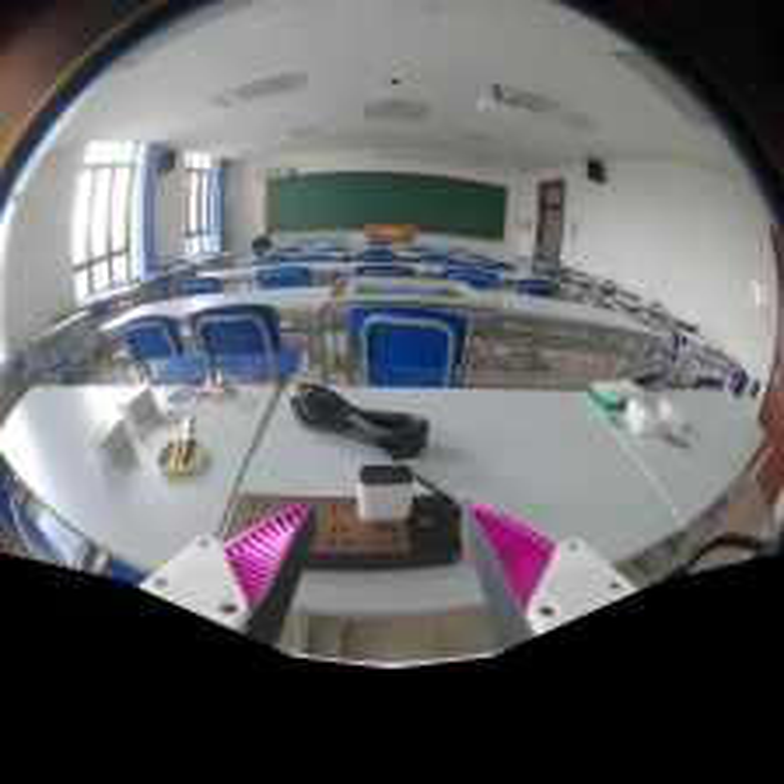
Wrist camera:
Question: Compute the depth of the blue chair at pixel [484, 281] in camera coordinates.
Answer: around 1871 millimetres

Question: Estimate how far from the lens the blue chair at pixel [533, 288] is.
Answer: around 1886 millimetres

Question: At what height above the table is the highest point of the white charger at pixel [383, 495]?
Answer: around 82 millimetres

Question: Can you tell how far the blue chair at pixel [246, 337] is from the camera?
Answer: around 1040 millimetres

